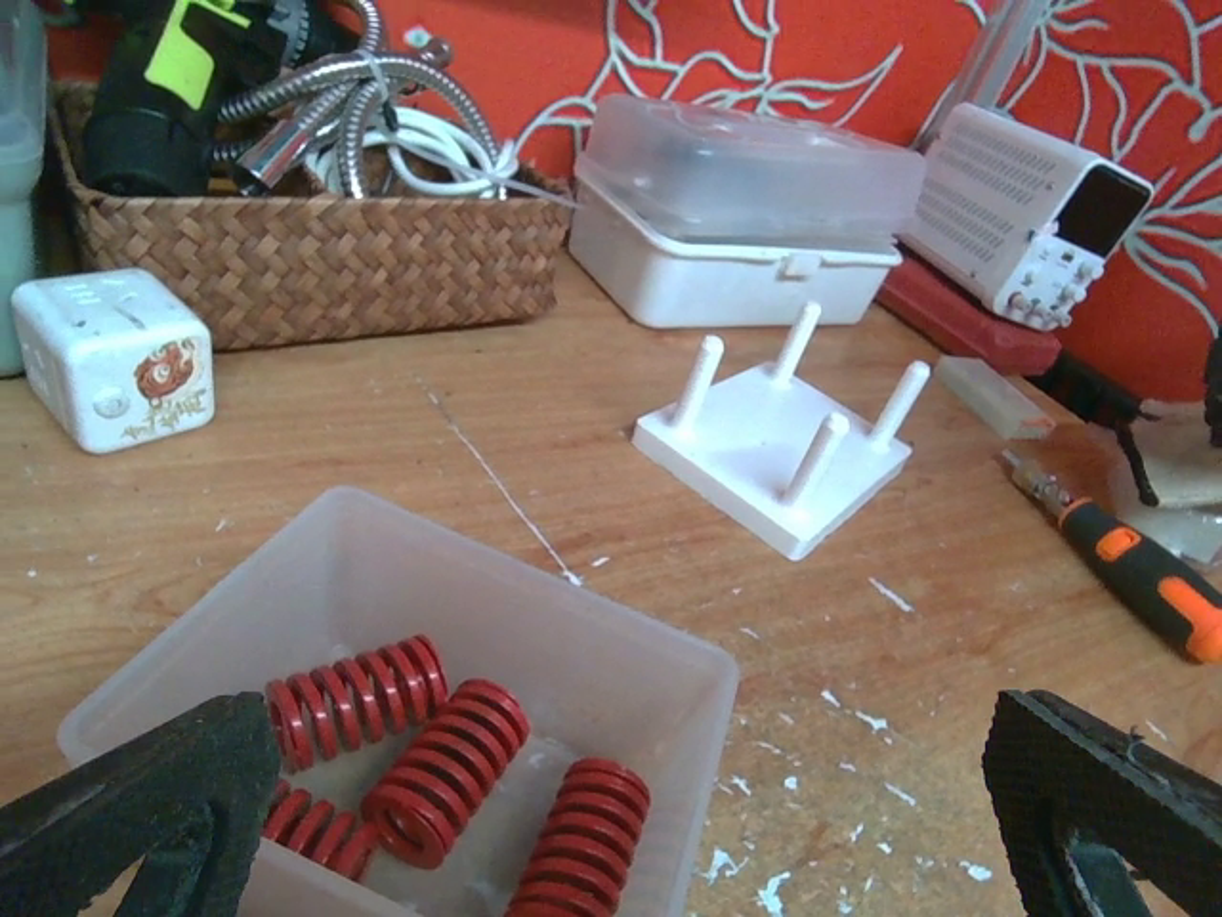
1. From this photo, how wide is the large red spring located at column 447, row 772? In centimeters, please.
about 2.8 centimeters
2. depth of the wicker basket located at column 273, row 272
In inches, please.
about 15.0 inches
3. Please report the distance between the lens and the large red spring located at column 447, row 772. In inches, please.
about 8.6 inches
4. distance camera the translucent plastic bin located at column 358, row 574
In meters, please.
about 0.256 meters
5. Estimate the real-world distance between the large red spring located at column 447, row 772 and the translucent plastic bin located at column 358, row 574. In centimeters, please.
about 7.6 centimeters
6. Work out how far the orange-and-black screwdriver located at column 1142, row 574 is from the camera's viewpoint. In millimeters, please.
about 431 millimeters
